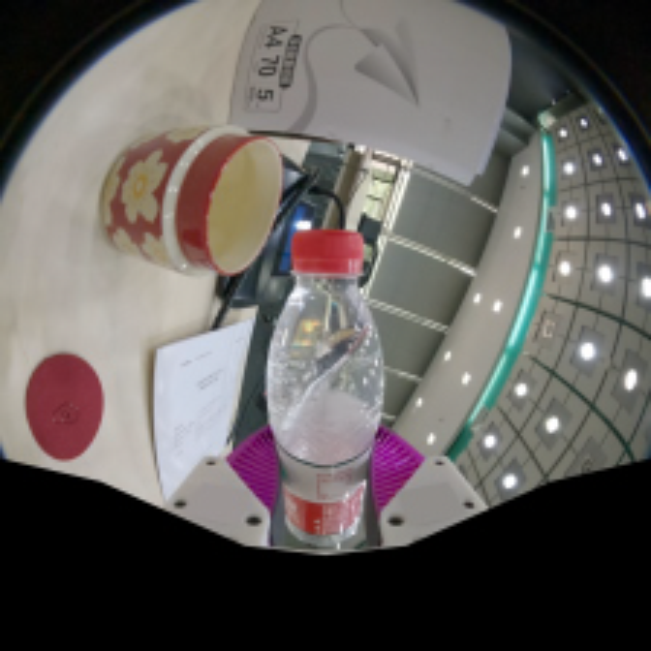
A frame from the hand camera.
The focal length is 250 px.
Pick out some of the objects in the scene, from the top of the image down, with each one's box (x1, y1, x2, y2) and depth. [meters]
red floral cup: [102, 128, 282, 276], 0.085 m
white paper ream: [154, 320, 253, 500], 0.277 m

